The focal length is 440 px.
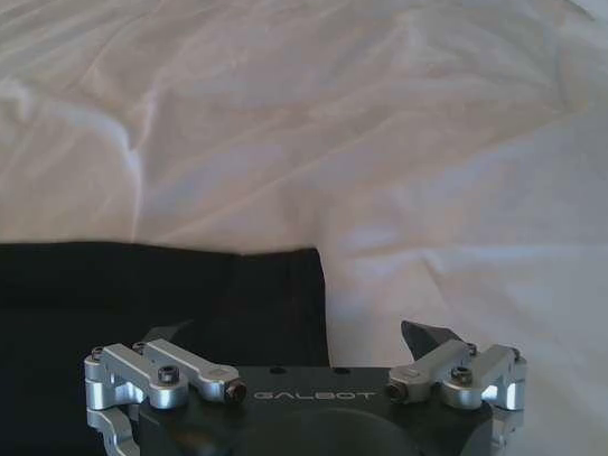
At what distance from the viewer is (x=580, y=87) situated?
0.51 metres

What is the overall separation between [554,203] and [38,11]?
0.76 meters

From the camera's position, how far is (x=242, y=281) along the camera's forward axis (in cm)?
27.1

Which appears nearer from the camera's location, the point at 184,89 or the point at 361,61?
the point at 184,89

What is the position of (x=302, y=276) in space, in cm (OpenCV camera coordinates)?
(-0.1, 3.0, 27.7)

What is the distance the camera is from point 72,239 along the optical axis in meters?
0.31

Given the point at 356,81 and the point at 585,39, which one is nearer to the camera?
the point at 356,81

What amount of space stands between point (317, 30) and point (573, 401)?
20.28 inches

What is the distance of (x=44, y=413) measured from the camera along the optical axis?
21.0 centimetres

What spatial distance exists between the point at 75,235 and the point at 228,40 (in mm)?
360

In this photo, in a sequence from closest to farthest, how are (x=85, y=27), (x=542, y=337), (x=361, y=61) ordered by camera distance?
(x=542, y=337) < (x=361, y=61) < (x=85, y=27)

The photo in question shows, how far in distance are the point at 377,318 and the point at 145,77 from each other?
389 millimetres

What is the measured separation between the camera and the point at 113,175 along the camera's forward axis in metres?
0.35

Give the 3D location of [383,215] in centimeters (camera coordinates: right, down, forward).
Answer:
(5.8, -0.9, 32.9)

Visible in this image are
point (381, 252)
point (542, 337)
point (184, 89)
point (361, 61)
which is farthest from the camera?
point (361, 61)

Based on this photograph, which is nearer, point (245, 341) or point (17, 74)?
point (245, 341)

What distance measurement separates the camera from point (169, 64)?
1.688 feet

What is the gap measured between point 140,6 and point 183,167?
453 mm

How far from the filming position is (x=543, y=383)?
232 mm

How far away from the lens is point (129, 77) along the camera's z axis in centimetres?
48.5

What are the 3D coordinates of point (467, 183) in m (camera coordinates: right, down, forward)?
(0.126, -0.035, 0.348)

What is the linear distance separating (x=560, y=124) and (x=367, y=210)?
19.6 cm

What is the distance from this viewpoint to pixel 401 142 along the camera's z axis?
39.9 centimetres
